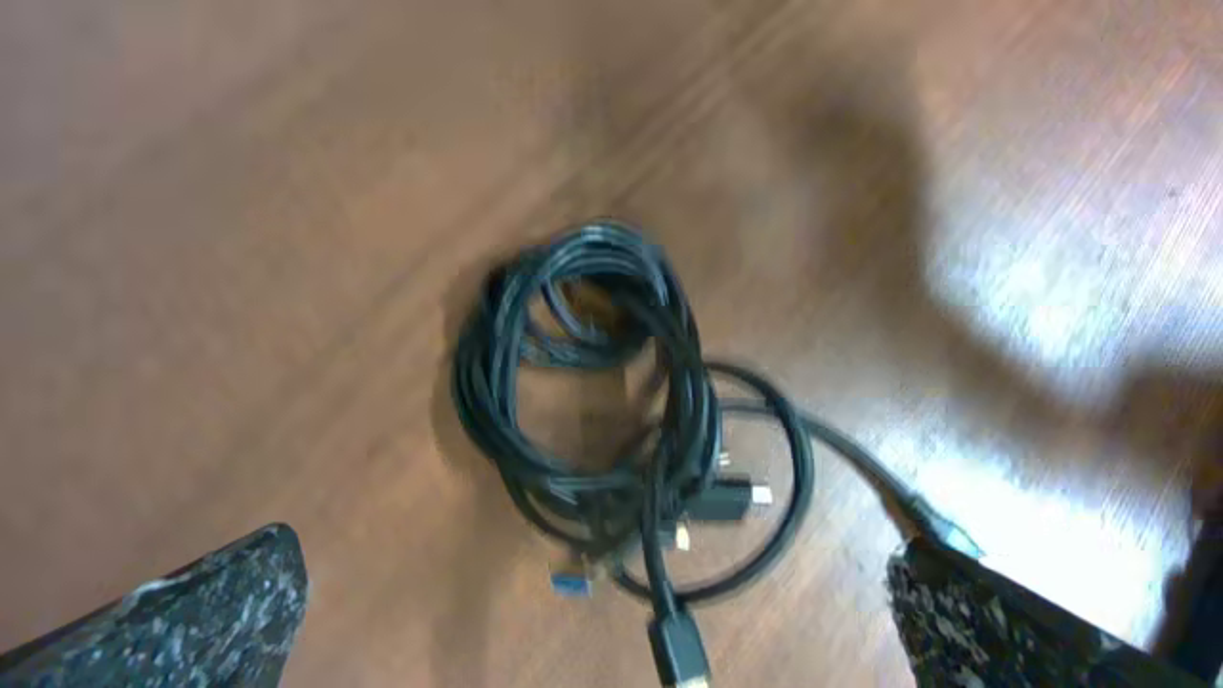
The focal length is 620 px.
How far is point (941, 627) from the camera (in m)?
0.085
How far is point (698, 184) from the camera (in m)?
0.299
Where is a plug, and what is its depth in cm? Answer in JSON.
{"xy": [677, 629], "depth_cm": 17.8}
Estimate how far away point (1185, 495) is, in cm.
29.5
